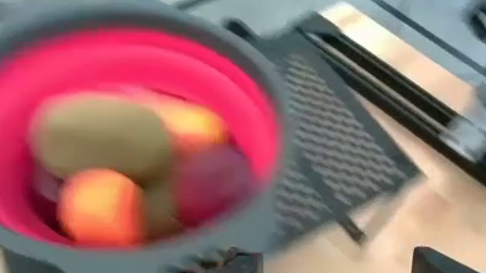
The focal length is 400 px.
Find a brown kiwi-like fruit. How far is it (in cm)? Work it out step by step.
Pixel: (95, 131)
Edges: (101, 167), (106, 94)
Span in pixels = sqrt((106 - 101)^2 + (167 - 94)^2) = 73 px
Real span: about 4.1 cm
Distance from the camera = focal length * real span / span in pixels = 400 * 4.1 / 73 = 22.5 cm
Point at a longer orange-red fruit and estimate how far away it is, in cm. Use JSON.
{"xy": [102, 198], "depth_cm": 19.9}
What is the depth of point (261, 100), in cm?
27.5
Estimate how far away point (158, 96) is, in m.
0.292
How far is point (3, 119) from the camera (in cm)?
23.8
